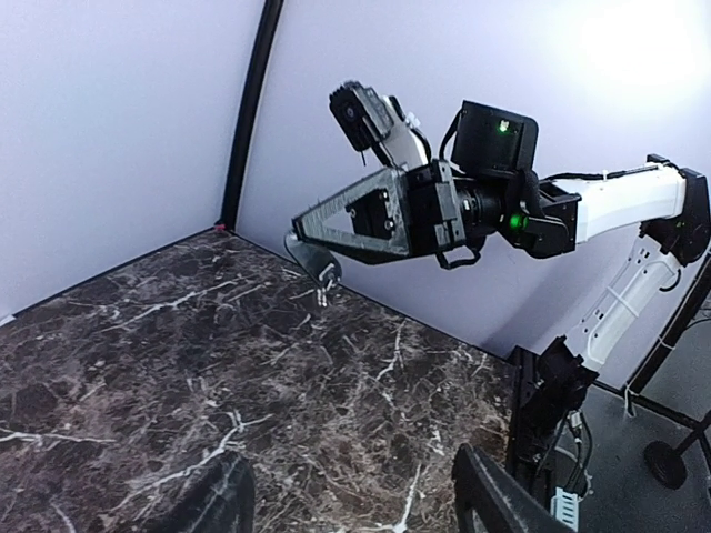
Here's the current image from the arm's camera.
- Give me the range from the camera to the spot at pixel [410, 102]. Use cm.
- I'd estimate 66.1 cm.
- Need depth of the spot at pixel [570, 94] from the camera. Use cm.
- Its depth is about 53.3 cm.
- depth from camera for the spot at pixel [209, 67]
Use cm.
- 64.0 cm from the camera.
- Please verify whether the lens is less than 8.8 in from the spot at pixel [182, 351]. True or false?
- False
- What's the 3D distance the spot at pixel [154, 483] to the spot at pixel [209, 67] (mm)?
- It's about 697 mm.
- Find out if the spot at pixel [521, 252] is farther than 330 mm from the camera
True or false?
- True
